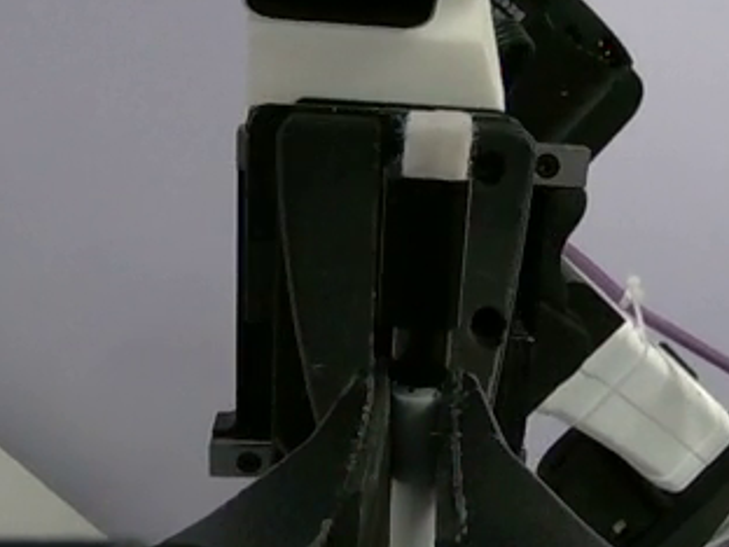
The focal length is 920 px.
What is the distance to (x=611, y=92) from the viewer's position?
0.279 meters

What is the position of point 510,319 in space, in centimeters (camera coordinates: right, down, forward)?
(3.1, 0.9, 18.9)

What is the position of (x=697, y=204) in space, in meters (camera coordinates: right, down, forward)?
(0.323, -0.067, 0.860)

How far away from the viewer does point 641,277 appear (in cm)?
87.0

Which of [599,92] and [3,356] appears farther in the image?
[3,356]

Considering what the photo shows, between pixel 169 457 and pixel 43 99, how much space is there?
0.337 m

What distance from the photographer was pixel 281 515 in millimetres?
86

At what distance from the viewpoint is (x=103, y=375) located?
84.9 cm

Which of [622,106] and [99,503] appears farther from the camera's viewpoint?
[99,503]

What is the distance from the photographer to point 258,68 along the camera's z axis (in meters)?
0.206

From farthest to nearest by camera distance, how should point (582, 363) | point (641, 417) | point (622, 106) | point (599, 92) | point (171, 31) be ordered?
point (171, 31), point (641, 417), point (582, 363), point (622, 106), point (599, 92)

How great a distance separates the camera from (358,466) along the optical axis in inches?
3.95

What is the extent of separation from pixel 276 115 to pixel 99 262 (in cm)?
66.4

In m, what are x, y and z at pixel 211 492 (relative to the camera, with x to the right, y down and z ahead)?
(-0.143, 0.207, 0.882)

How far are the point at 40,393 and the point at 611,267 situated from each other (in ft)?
1.766

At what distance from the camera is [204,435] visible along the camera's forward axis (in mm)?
869

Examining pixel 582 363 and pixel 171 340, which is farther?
pixel 171 340

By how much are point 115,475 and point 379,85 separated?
0.739m

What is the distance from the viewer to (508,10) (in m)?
0.271

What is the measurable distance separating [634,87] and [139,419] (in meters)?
0.667

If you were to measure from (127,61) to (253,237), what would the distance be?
0.632 m

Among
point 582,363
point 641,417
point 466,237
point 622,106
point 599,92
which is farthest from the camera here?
point 641,417

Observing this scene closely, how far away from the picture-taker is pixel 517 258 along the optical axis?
190 mm
